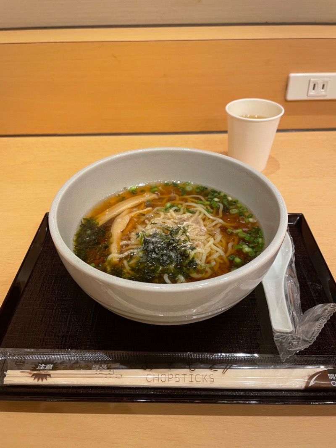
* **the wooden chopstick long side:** 0.221 meters
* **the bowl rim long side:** 0.163 meters
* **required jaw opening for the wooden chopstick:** 0.012 meters
